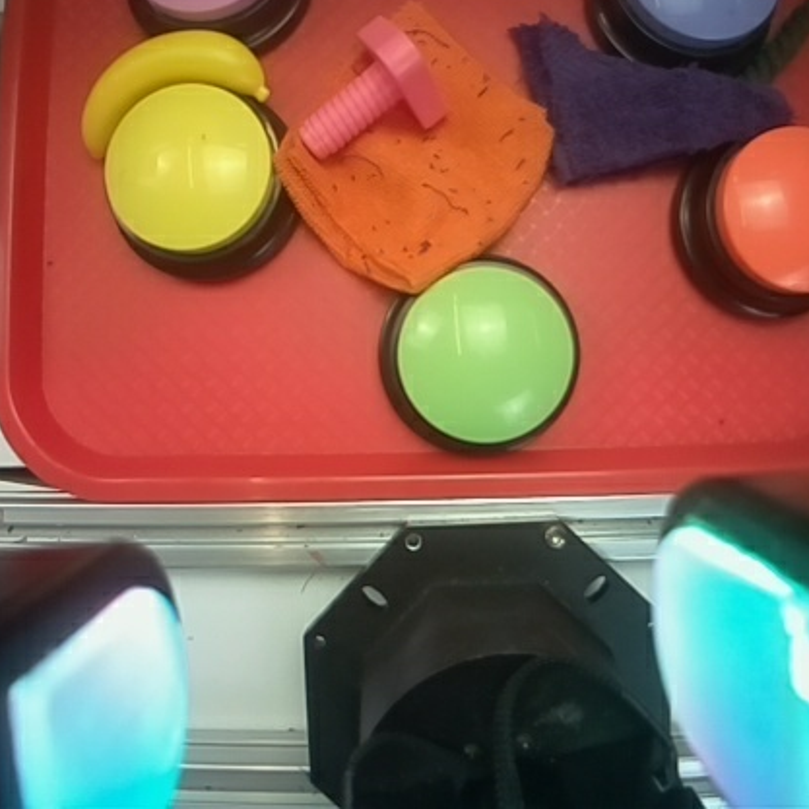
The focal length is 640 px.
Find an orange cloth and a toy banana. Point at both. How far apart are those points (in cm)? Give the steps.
Orange cloth: at (421, 187), depth ≈ 26.8 cm
Toy banana: at (160, 72), depth ≈ 26.1 cm
Difference in the image plane ≈ 11.9 cm
Depth difference = 26.8 − 26.1 = 0.7 cm
Distance = √(difference in the image plane² + depth difference²) = √(11.9² + 0.7²) = 11.9 cm
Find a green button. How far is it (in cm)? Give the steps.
Location: (484, 350)
Edges: (398, 413), (567, 307)
Apparent span = √((567 − 398)² + (413 − 307)²) = 199 px
Actual span ≈ 8.3 cm
Distance from the camera = focal length × actual span / apparent span = 640 × 8.3 / 199 = 26.7 cm
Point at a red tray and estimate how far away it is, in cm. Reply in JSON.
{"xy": [227, 431], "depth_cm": 28.4}
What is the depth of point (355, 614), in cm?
26.3
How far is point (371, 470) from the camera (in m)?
0.279
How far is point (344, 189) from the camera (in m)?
0.273
